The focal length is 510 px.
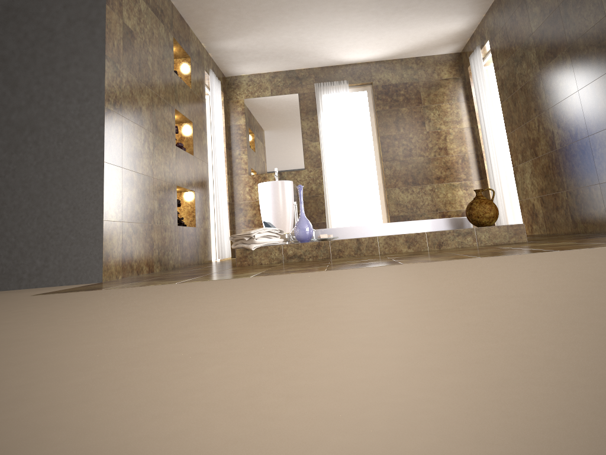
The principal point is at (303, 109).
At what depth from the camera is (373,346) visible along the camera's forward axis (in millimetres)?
633

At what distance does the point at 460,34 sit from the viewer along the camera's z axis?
6482mm

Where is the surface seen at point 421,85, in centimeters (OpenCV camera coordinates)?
(163, -33, 708)

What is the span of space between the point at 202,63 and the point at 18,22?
8.66 feet

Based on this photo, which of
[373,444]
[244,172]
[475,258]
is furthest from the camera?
[244,172]

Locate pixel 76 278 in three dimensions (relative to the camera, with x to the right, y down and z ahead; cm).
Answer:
(-134, 99, 302)

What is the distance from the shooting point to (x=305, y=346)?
67cm

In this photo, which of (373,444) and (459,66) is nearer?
(373,444)

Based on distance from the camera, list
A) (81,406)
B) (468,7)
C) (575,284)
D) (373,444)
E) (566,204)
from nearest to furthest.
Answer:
(373,444)
(81,406)
(575,284)
(566,204)
(468,7)

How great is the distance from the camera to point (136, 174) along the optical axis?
3.67m

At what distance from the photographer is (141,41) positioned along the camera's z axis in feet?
13.3

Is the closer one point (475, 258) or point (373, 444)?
point (373, 444)

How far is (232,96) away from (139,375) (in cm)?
672

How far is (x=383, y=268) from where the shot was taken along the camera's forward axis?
82.7 inches

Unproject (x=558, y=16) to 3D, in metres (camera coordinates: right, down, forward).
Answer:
(2.06, -0.75, 4.13)

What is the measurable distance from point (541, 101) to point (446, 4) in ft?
5.13

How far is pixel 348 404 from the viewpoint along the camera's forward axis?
0.42 metres

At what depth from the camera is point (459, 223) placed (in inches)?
155

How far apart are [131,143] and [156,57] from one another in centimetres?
101

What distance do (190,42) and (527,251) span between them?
13.7 feet

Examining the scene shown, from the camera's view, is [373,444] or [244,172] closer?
[373,444]

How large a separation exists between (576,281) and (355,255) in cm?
252

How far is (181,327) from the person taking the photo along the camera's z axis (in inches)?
36.5
